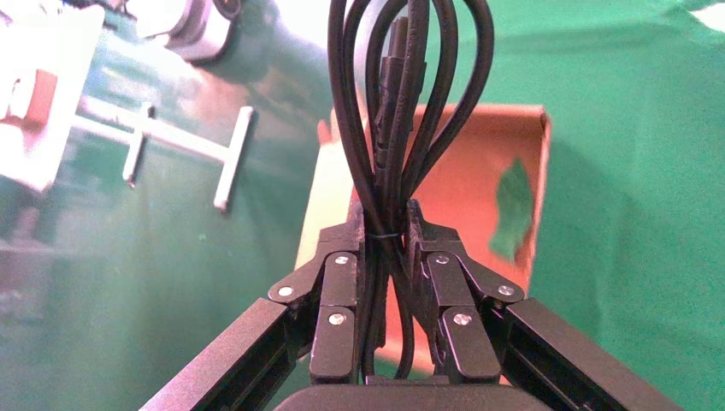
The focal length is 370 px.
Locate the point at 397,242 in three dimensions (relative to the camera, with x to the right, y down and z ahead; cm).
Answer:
(1.4, 1.3, 15.3)

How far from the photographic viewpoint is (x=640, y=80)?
302 mm

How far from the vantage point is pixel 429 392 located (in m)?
0.07

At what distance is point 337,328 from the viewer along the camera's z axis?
90 millimetres

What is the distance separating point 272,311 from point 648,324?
31.6 cm

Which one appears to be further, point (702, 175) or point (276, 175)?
point (276, 175)

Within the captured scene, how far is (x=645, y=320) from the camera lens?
0.29m

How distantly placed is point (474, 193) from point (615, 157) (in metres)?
0.12

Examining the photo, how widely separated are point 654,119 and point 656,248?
0.10 m

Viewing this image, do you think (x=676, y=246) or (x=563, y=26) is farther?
(x=563, y=26)

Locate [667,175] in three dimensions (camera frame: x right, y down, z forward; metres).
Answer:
(0.237, -0.027, 0.287)

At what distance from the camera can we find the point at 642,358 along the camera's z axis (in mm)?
287

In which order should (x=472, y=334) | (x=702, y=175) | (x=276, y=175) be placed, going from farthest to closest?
(x=276, y=175), (x=702, y=175), (x=472, y=334)

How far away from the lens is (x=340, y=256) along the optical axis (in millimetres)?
119

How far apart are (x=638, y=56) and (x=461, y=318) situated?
0.33 metres

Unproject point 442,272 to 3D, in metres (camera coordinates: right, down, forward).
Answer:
(0.024, 0.019, 0.112)

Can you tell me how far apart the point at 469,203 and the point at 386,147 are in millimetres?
244

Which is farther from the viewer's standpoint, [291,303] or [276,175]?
[276,175]

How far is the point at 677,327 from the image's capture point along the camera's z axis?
0.912ft

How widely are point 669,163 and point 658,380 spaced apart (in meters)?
0.17

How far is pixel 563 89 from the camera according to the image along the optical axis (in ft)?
1.09

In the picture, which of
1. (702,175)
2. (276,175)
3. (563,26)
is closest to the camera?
(702,175)

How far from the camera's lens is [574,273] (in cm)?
31.6
